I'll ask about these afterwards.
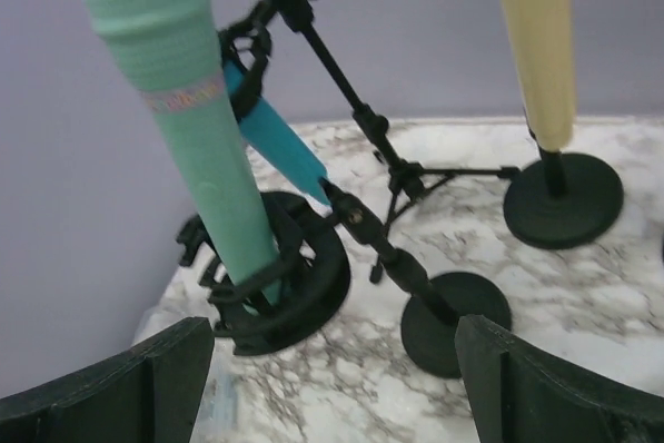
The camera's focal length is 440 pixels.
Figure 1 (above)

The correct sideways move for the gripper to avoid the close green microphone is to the right.
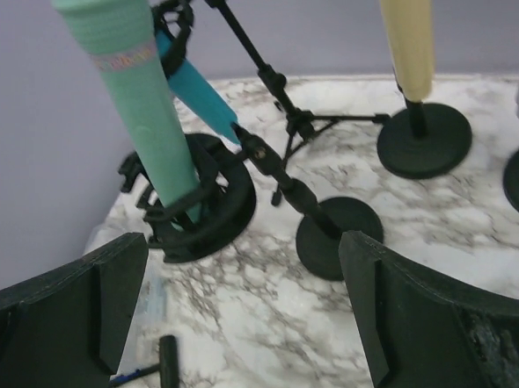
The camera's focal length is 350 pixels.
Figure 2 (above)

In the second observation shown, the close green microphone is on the left.
